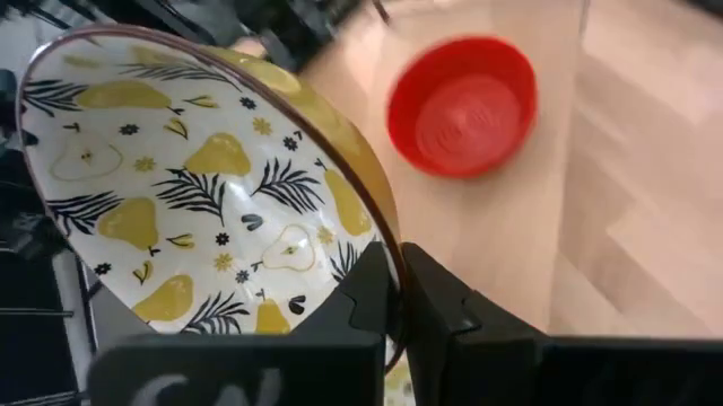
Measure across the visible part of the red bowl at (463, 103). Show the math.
Real span ≈ 12.1 cm
Edge pixels: (389, 107), (536, 107)
Span in pixels = 536 - 389 = 147 px
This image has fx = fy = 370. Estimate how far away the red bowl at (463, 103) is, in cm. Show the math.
Depth = focal length · real span / span in pixels = 370 · 12.1 / 147 = 30.5 cm
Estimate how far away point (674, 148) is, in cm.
38.3
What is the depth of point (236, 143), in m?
0.14
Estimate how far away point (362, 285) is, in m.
0.07
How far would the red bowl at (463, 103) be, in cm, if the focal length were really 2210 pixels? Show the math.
Depth = focal length · real span / span in pixels = 2210 · 12.1 / 147 = 181.9 cm
